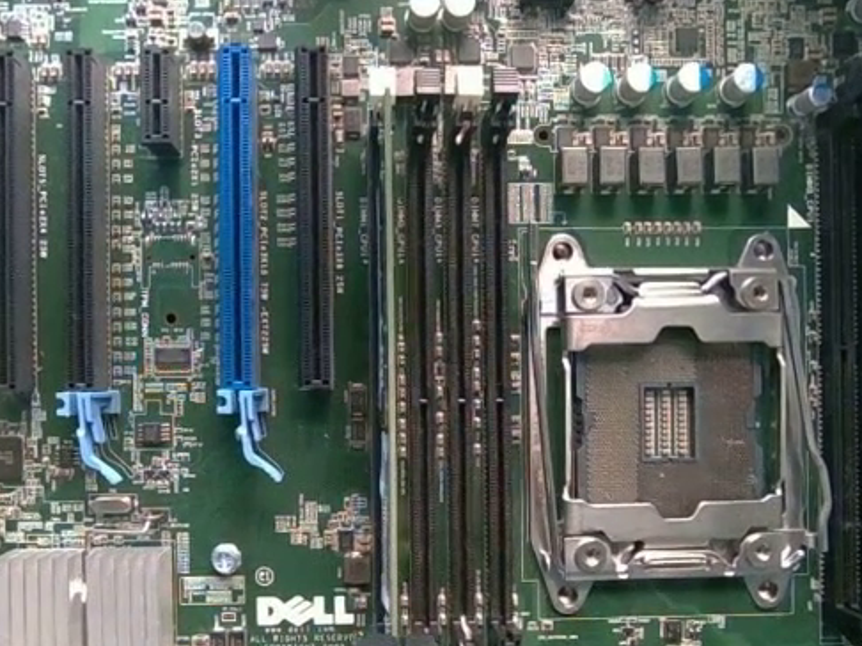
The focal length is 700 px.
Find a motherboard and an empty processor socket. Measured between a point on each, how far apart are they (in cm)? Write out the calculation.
Motherboard: at (314, 540), depth ≈ 19.3 cm
Empty processor socket: at (678, 419), depth ≈ 19.3 cm
Gap across the image ≈ 10.6 cm
Depth gap = 19.3 − 19.3 = 0.0 cm
Distance = √(gap across the image² + depth gap²) = √(10.6² + 0.0²) = 10.6 cm
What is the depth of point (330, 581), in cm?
19.4
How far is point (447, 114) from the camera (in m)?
0.187
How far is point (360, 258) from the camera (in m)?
0.194
